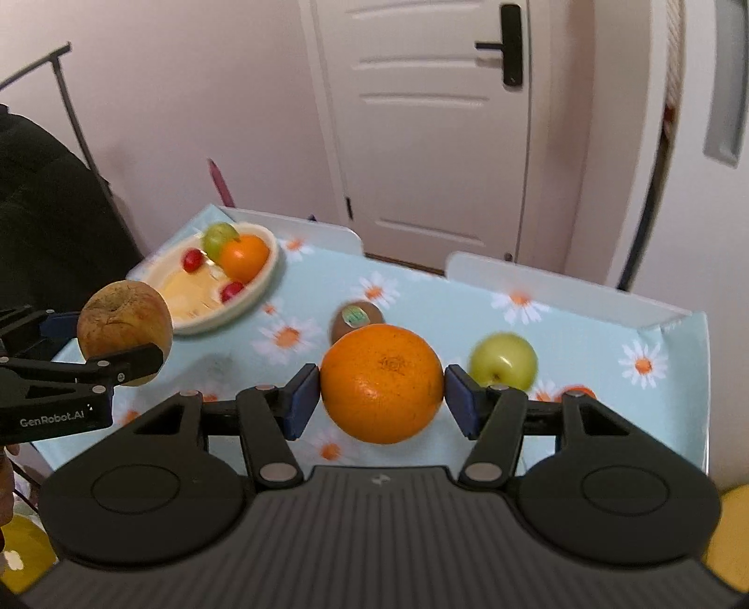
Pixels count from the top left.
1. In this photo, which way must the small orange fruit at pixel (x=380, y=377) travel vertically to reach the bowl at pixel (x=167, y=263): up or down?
up
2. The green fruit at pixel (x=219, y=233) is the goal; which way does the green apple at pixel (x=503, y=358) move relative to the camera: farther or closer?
farther
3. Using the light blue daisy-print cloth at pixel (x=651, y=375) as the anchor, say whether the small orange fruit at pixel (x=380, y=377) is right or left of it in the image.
left
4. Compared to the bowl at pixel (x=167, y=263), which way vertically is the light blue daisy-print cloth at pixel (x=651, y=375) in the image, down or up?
down
